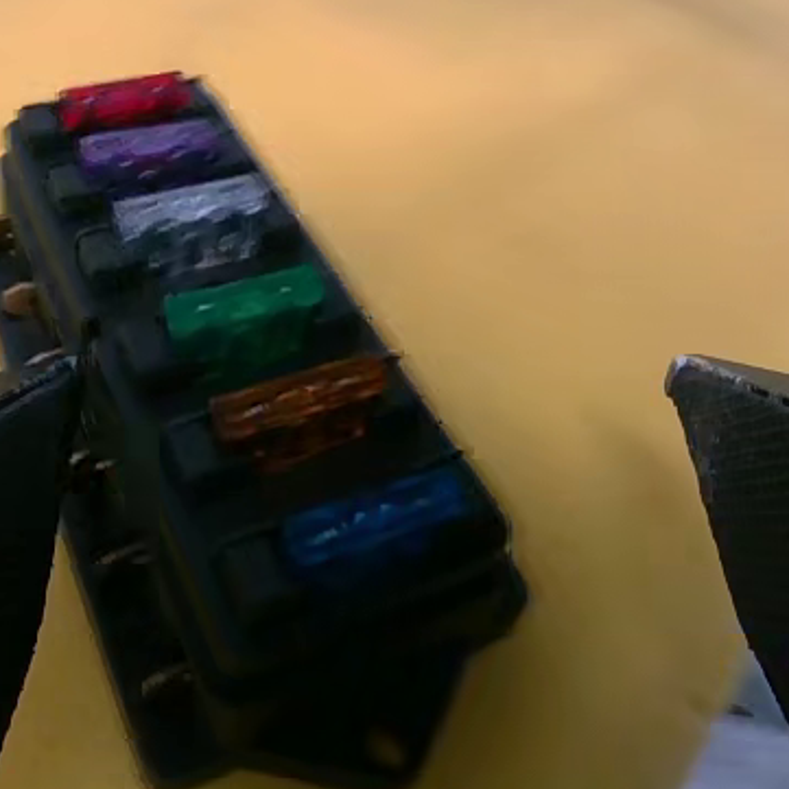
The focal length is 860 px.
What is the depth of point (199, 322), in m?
0.103
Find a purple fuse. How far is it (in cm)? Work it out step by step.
Location: (151, 156)
Opposite edges: (82, 166), (220, 146)
Apparent size = √((220 - 82)² + (166 - 146)²) = 139 px
Real size ≈ 2.1 cm
Depth = focal length · real size / apparent size = 860 · 2.1 / 139 = 13.0 cm
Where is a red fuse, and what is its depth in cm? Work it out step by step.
Location: (151, 99)
Opposite edges: (59, 114), (189, 92)
Apparent size = √((189 - 59)² + (114 - 92)²) = 132 px
Real size ≈ 2.2 cm
Depth = focal length · real size / apparent size = 860 · 2.2 / 132 = 14.3 cm
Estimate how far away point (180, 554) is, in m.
0.089
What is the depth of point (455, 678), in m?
0.110
